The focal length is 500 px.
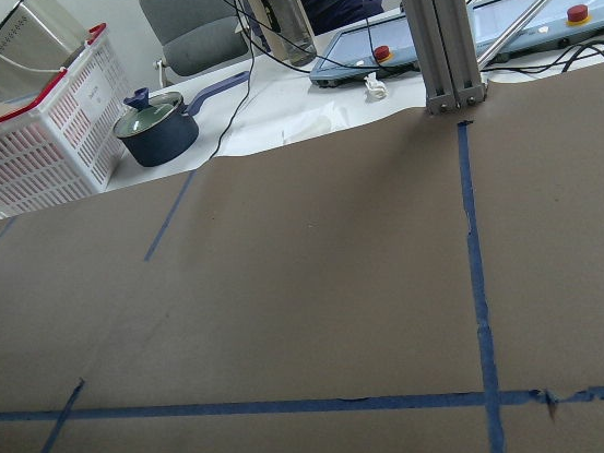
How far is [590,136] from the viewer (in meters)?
0.487

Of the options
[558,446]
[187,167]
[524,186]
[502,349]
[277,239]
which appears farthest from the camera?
[187,167]

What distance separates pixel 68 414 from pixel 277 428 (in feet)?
0.780

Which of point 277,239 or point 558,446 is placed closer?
point 558,446

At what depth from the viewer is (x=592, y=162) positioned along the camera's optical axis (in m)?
0.462

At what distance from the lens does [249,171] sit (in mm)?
704

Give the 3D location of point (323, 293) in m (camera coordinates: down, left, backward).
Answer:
(0.063, -0.021, -0.477)

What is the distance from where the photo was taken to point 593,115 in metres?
0.507

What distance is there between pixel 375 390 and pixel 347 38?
906 mm

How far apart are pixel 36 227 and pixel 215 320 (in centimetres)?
51.3

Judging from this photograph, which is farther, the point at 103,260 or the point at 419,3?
the point at 103,260

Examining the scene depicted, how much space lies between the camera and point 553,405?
0.323m

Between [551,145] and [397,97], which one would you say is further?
[397,97]

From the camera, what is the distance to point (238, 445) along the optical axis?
1.291ft

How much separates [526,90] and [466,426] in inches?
16.12

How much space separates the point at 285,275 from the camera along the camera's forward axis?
51.6 centimetres

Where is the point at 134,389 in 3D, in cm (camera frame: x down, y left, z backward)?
(15.6, 16.0, -48.4)

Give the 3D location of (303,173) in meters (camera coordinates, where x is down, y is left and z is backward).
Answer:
(-0.068, -0.001, -0.646)

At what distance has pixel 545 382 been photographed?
335mm

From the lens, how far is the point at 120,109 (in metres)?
1.245

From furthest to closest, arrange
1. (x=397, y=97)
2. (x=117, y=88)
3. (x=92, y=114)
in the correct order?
(x=117, y=88) > (x=92, y=114) > (x=397, y=97)

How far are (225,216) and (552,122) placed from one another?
1.275 feet

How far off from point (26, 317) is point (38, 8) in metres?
0.797
